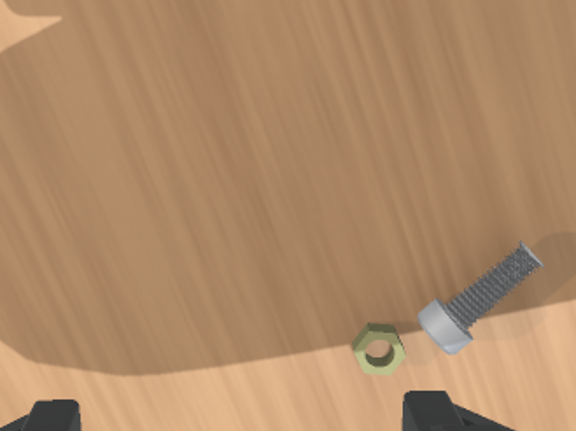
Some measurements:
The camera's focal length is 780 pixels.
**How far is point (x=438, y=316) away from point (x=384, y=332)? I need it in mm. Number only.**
21

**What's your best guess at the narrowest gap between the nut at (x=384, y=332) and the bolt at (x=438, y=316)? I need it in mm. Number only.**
9

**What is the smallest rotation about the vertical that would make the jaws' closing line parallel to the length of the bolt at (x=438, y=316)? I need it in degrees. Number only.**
44

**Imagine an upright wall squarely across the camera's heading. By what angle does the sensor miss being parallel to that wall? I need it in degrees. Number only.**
77

